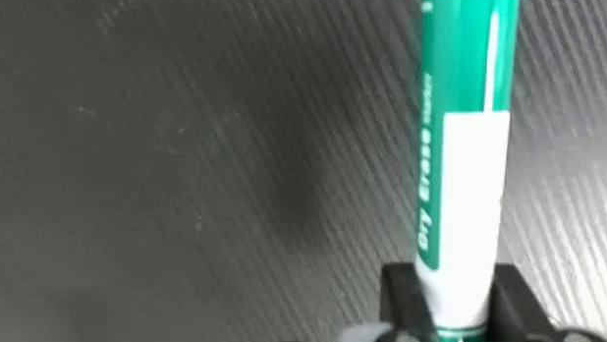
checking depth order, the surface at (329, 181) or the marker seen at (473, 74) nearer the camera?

It looks like the marker seen at (473, 74) is nearer.

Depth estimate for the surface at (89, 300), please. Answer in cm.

It's about 25.9cm away.

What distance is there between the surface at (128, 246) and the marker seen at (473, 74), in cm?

approx 15.5cm

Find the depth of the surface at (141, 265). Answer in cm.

25.4cm from the camera.

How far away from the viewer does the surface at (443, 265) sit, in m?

Its depth is about 0.151m.

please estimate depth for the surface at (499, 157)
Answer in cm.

Depth: 14.6cm.

